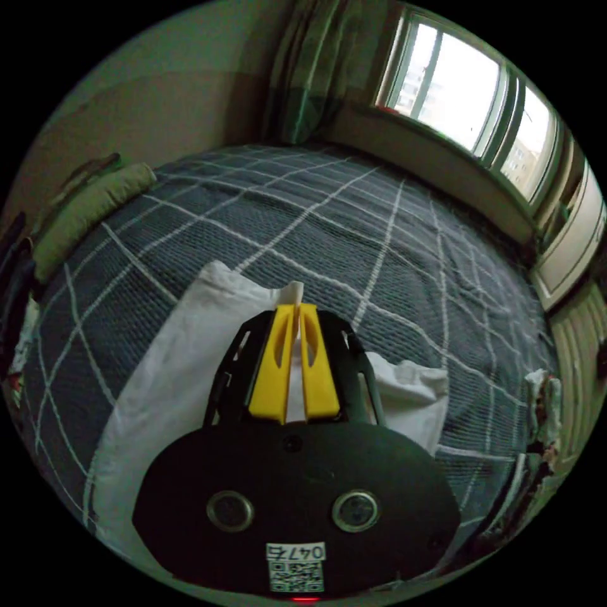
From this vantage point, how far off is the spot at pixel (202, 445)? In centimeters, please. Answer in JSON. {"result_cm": 4.1}
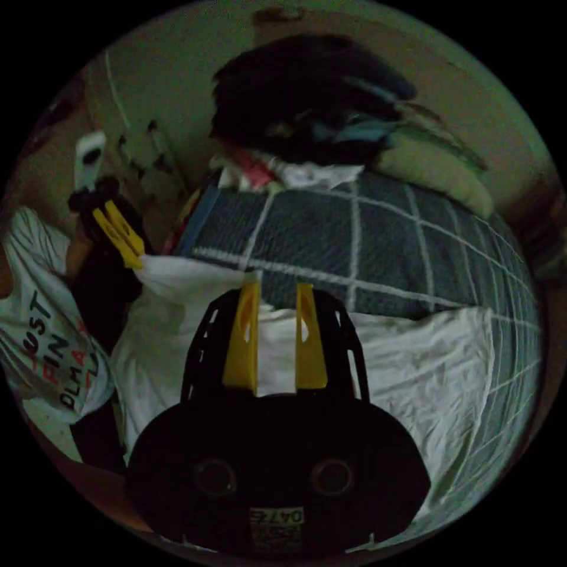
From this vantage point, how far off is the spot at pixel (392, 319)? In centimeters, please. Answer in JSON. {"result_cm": 29.9}
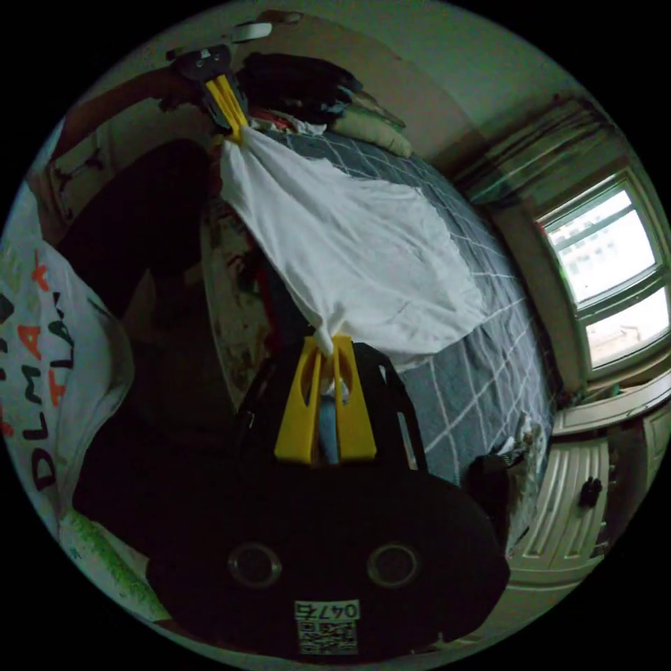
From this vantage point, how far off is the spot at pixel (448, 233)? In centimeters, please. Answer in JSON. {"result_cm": 70.8}
